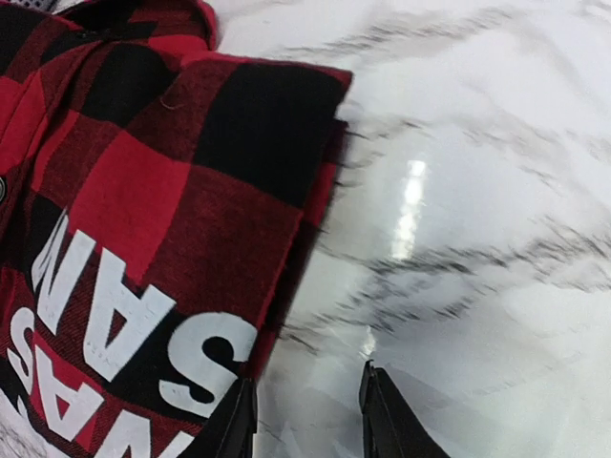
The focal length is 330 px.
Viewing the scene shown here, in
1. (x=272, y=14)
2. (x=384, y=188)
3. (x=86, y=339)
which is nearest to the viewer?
(x=86, y=339)

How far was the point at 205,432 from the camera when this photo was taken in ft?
0.213

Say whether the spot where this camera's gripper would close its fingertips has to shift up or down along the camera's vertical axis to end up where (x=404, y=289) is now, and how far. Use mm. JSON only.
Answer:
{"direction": "up", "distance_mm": 32}

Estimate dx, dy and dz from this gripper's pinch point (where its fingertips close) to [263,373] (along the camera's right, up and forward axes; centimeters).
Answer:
(-1.3, 0.0, 1.5)

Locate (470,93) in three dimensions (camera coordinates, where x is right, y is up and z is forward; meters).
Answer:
(0.064, 0.049, 0.103)

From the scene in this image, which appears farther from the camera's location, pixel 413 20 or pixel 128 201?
pixel 413 20

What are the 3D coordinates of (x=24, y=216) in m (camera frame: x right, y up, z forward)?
(-0.112, 0.004, 0.102)

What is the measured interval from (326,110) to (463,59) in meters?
0.068

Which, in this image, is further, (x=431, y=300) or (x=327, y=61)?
(x=327, y=61)

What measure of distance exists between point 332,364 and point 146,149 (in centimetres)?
9.0

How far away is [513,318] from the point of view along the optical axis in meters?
0.086

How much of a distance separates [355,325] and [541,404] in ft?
0.236

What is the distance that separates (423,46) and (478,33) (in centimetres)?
2.6

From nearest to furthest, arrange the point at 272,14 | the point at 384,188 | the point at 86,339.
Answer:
1. the point at 86,339
2. the point at 384,188
3. the point at 272,14

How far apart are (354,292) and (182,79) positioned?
8.9 cm

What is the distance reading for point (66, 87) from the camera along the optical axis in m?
0.103

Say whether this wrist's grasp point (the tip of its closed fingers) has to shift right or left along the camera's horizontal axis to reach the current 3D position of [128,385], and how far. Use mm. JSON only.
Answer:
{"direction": "left", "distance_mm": 52}

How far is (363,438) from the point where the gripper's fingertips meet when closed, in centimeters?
2.5

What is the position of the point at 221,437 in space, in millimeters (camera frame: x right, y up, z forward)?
(-17, -47, 62)

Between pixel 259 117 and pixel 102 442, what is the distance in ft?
0.388

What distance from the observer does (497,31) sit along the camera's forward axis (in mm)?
103

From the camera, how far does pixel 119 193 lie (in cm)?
8.7

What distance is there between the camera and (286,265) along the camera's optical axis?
0.371 feet

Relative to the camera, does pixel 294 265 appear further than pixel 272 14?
No

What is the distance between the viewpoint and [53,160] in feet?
0.331

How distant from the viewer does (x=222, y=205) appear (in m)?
0.083

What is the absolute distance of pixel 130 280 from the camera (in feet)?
0.271
